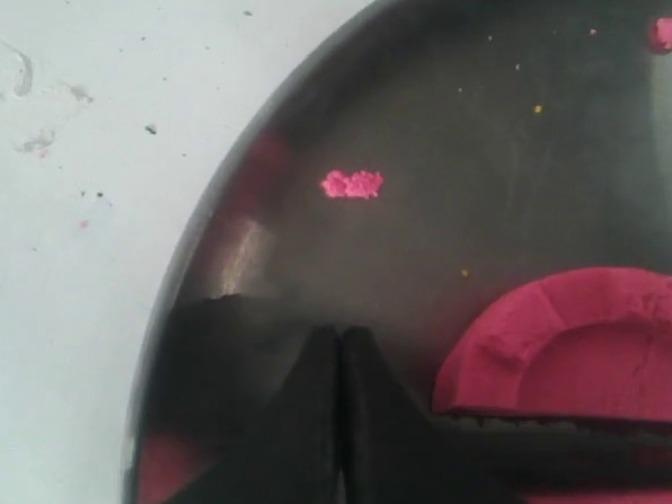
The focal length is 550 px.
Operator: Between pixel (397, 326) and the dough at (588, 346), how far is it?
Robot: 40 mm.
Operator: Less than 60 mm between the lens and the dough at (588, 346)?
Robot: No.
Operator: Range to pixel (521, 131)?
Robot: 137 mm.
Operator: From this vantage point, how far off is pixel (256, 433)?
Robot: 78 mm.
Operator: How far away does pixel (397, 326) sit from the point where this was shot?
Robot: 129 mm.
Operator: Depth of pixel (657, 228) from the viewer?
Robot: 135 mm.
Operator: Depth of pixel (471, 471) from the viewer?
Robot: 69 mm.
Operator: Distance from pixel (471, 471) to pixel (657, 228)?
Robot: 95 mm.
